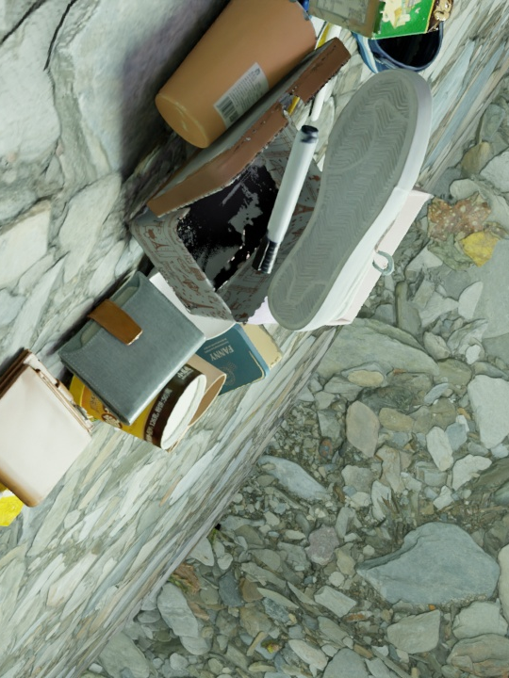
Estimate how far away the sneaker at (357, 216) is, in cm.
75.8
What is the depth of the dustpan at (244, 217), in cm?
103.0
